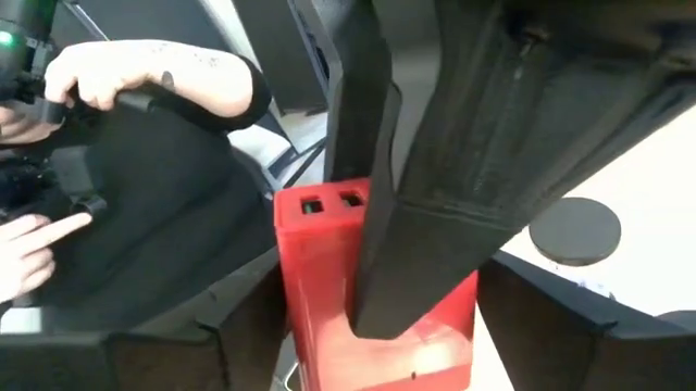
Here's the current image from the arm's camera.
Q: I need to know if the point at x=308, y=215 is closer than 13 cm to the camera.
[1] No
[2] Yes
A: 2
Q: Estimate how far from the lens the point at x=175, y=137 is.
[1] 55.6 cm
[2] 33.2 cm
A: 1
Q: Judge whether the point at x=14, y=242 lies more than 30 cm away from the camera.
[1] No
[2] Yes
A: 2
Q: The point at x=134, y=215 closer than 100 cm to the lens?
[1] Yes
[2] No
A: 1
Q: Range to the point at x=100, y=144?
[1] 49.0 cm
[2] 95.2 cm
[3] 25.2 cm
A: 1
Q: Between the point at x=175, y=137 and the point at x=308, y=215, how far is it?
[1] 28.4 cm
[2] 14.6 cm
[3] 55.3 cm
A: 3
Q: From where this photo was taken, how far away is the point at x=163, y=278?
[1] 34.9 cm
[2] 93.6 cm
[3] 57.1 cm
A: 3
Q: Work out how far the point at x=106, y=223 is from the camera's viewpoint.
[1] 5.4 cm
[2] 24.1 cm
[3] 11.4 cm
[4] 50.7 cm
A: 4
